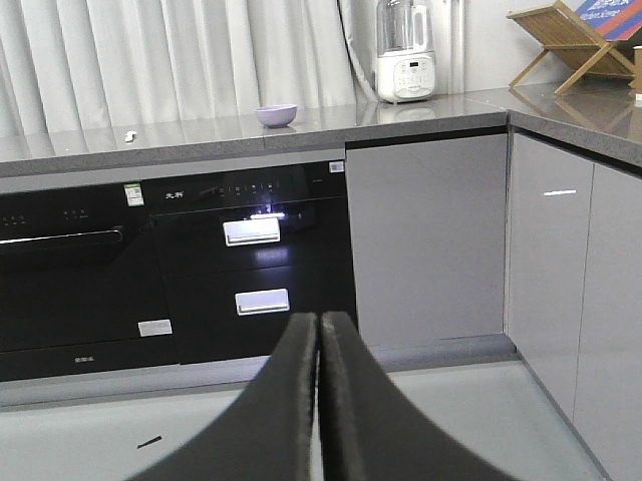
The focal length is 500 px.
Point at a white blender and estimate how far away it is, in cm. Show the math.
Location: (405, 56)
Edges: (376, 52), (433, 52)
Span in the image = 433 - 376 = 57 px
Physical span: about 19.3 cm
Depth = focal length * physical span / span in the image = 500 * 19.3 / 57 = 169.3 cm
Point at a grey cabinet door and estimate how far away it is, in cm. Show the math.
Location: (426, 235)
Edges: (353, 248), (504, 236)
Span in the image = sqrt((504 - 353)^2 + (248 - 236)^2) = 151 px
Physical span: about 45.2 cm
Depth = focal length * physical span / span in the image = 500 * 45.2 / 151 = 149.7 cm
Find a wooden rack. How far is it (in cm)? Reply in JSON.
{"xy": [572, 39], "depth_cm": 152.4}
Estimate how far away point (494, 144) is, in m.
1.395
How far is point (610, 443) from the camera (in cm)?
102.4
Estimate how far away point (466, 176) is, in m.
1.423
